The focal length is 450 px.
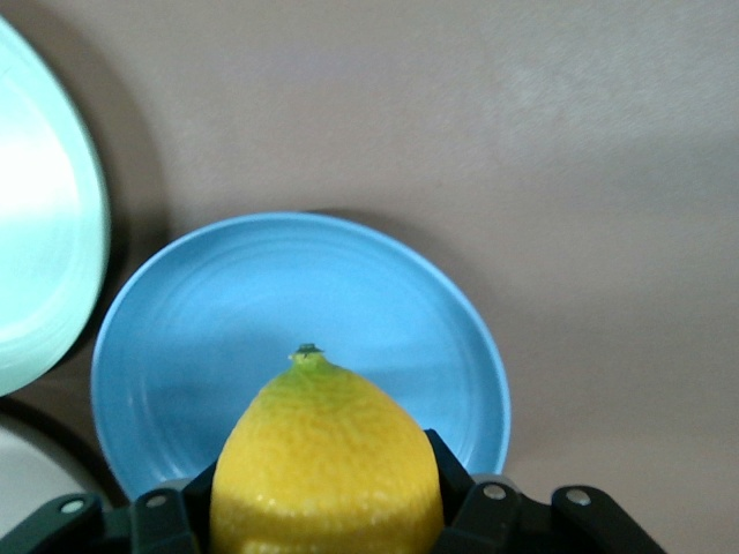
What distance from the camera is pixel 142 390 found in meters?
0.222

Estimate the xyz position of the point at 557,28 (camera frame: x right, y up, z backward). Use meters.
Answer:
(0.077, 0.104, -0.183)

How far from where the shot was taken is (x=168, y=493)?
0.110 metres

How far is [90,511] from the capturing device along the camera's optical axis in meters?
0.103

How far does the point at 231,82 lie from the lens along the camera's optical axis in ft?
0.649

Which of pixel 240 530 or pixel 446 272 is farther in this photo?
pixel 446 272

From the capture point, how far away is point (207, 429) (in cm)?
23.4

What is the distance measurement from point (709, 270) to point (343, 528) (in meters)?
0.204

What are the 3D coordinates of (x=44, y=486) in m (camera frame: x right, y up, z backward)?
(-0.185, -0.117, -0.250)

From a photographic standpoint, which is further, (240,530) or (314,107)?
(314,107)

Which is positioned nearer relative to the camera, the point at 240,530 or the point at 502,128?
the point at 240,530

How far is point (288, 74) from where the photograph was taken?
195mm

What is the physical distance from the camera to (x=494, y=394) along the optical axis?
200mm

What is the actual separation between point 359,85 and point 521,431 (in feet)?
0.615

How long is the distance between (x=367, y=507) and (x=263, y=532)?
2.2cm

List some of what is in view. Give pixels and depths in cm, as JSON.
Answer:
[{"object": "lemon", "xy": [326, 465], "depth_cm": 9.7}, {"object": "blue plate", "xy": [209, 347], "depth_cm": 22.1}]

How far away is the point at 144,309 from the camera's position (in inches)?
8.19

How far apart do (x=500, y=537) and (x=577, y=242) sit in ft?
0.499
